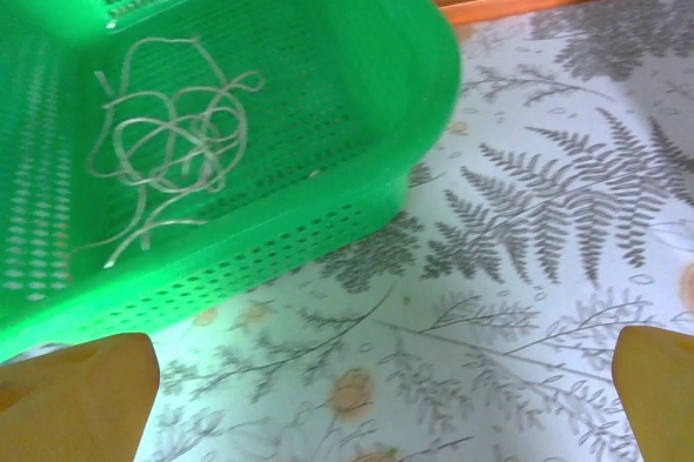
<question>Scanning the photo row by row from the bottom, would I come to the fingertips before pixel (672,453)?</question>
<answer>no</answer>
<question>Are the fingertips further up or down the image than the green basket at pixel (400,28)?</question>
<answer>down</answer>
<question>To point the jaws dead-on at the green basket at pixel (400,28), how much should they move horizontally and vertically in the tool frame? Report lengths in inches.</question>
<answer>0.4 in to the right, 1.8 in up</answer>
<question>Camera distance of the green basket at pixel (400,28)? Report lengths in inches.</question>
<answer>approximately 8.2 in</answer>
